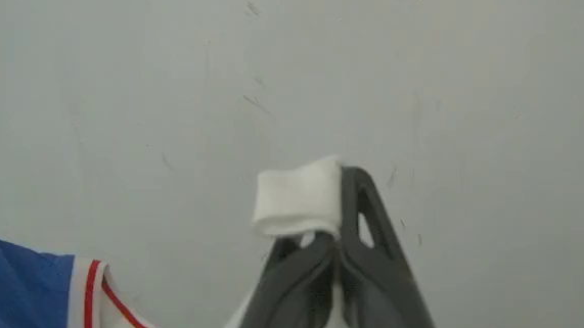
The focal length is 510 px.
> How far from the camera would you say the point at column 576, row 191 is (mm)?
427
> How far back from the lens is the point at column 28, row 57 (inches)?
23.4
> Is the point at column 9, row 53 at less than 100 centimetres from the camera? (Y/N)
Y
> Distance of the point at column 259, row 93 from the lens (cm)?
50.1
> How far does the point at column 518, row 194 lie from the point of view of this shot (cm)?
44.8
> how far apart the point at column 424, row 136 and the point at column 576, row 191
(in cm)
14.1
